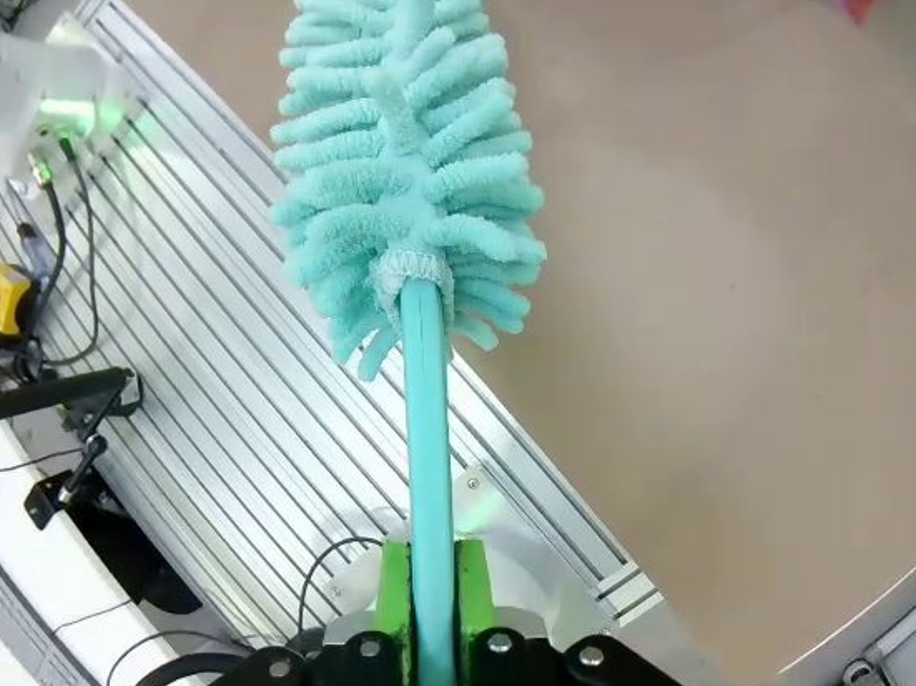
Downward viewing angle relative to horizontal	77 degrees
